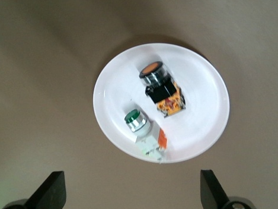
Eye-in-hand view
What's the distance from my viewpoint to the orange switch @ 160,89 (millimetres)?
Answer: Approximately 282 millimetres.
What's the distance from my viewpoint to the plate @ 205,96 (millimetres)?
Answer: Approximately 303 millimetres.
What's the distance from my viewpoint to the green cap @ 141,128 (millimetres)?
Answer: Approximately 318 millimetres.
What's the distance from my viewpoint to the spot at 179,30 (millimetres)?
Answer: Approximately 274 millimetres.
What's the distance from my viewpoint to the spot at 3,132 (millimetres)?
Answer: Approximately 404 millimetres.
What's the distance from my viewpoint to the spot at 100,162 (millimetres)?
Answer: Approximately 401 millimetres.
